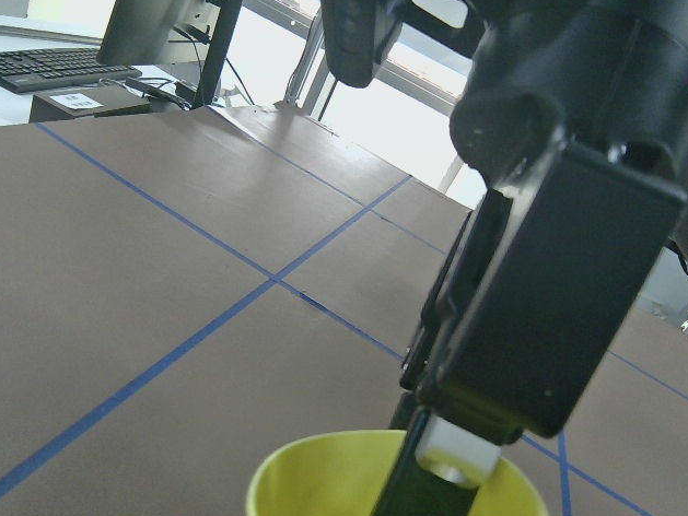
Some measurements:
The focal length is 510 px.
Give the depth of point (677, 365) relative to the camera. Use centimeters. 103.1 centimeters
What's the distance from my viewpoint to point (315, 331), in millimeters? 578 millimeters
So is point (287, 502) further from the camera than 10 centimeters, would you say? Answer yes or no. Yes
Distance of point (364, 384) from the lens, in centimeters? 54.1 centimeters
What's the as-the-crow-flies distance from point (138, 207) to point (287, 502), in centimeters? 55.4 centimeters
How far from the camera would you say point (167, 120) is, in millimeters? 900 millimeters
